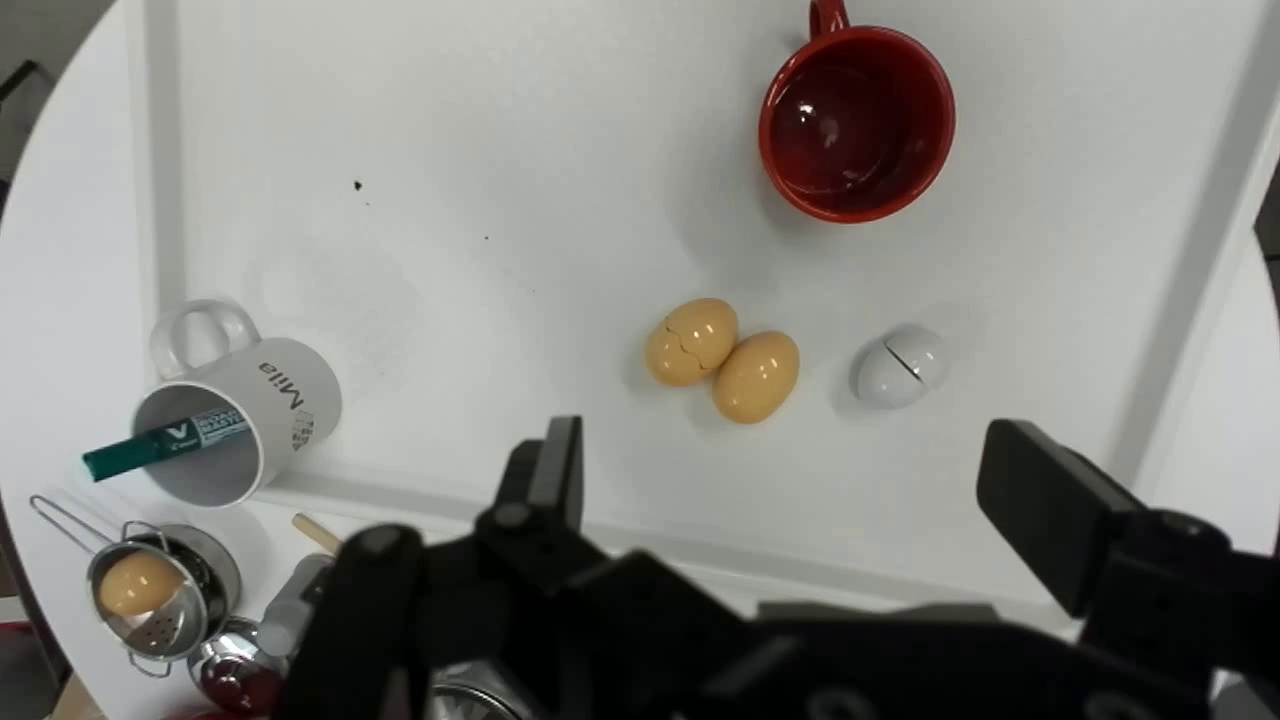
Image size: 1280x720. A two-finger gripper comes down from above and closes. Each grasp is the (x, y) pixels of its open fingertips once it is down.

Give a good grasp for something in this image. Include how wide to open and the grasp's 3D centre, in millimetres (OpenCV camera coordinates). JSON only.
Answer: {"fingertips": [[846, 324], [938, 406]], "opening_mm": 78, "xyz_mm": [156, 3, 451]}

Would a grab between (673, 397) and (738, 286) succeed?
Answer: Yes

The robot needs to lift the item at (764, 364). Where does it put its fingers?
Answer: [[695, 411], [764, 302]]

